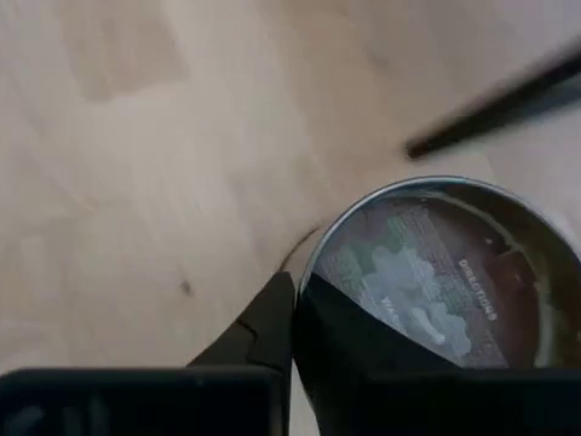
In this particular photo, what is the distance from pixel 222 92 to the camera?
7.51 inches

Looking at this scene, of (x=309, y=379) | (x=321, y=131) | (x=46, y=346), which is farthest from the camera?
(x=321, y=131)

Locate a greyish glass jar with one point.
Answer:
(454, 284)

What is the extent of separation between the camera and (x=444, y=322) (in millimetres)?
125

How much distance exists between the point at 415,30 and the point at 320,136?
0.299 ft

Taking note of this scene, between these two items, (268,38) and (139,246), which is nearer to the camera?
(139,246)

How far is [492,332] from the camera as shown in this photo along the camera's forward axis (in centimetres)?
12.8

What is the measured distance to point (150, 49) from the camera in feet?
0.605

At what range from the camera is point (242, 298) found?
0.578ft

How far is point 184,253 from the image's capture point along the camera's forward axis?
0.172 m

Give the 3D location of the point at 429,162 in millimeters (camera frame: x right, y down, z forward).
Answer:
(74, -29, 216)

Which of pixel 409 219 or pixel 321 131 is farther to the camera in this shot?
pixel 321 131

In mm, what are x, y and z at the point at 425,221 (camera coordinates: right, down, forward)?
(43, 1, 130)

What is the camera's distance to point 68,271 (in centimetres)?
15.7

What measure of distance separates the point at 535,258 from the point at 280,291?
90 millimetres

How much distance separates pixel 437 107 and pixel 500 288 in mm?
127

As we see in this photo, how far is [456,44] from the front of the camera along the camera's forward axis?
23.6cm

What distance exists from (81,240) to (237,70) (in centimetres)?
11.0
